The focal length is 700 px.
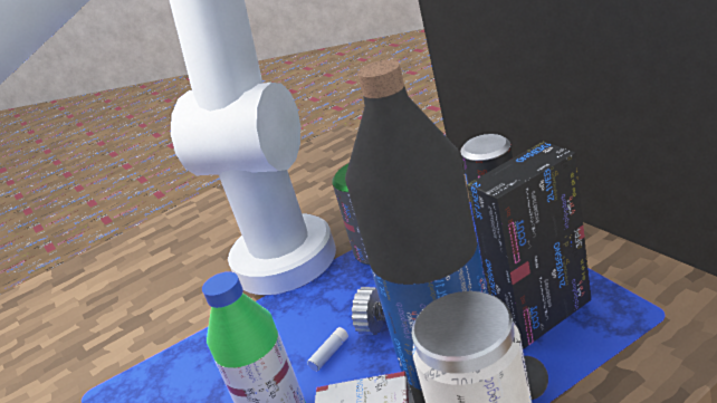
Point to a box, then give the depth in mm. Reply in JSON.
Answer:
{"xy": [533, 238], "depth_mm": 612}

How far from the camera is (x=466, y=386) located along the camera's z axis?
465 millimetres

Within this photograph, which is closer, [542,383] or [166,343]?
[542,383]

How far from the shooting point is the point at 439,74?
4.243 ft

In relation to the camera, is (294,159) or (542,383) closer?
(542,383)

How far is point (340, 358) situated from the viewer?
70.9 cm

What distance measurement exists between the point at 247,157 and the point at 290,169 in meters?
0.36

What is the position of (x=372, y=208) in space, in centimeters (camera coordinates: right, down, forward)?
(1.0, 0.5, 50.1)

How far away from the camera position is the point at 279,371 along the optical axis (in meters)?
0.61

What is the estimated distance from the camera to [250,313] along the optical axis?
0.58 metres

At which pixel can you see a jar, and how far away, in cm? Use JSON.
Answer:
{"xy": [475, 378], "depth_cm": 46.4}

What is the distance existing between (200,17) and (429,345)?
42.5cm

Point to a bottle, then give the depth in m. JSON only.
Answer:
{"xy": [254, 363], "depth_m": 0.588}

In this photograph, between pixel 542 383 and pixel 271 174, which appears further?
pixel 271 174

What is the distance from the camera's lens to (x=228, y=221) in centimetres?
101.5

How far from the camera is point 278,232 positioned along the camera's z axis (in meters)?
0.82

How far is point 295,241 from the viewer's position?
2.740 ft

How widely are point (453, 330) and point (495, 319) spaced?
29 millimetres

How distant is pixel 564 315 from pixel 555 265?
6.2 centimetres

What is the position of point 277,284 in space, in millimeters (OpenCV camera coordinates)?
(-93, 95, 819)
